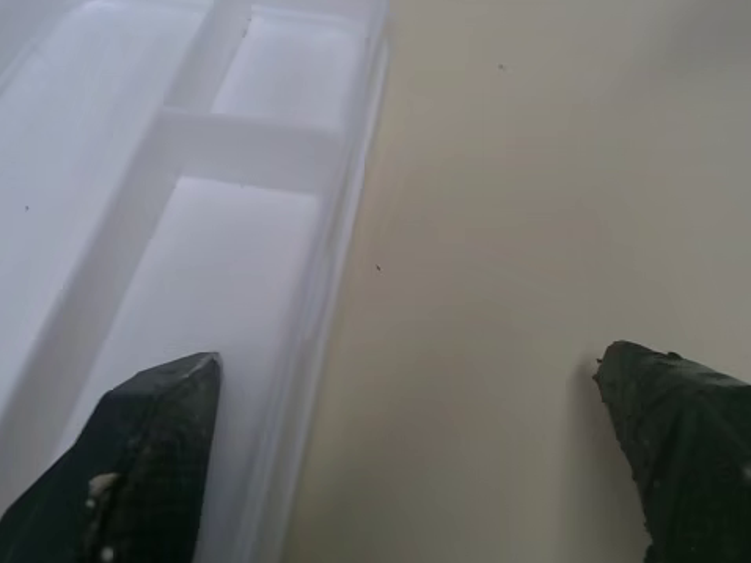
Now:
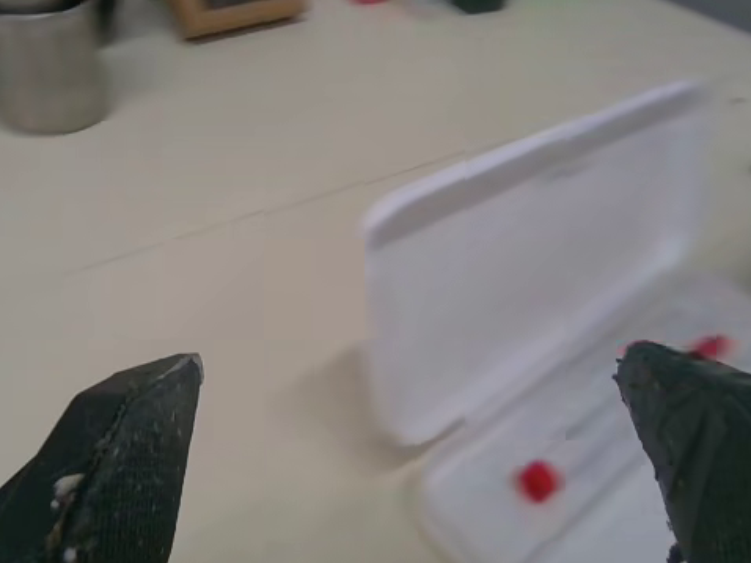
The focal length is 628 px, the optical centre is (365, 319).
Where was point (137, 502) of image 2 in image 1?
on the gripper
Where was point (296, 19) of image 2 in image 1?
out of view
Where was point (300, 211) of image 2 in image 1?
out of view
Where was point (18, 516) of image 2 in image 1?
on the gripper
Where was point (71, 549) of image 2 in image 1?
on the gripper
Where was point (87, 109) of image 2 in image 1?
out of view
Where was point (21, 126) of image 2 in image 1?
out of view
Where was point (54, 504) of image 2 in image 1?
on the gripper
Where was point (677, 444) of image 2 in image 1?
on the gripper
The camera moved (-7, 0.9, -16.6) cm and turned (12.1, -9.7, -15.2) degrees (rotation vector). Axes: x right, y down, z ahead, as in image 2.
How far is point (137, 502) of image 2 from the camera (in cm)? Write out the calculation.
In image 1: it moves with the camera, so can't triangulate
Estimated depth ≈ 7.4 cm
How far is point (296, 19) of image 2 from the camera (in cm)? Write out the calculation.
In image 1: out of view, so can't triangulate
Estimated depth ≈ 62.8 cm
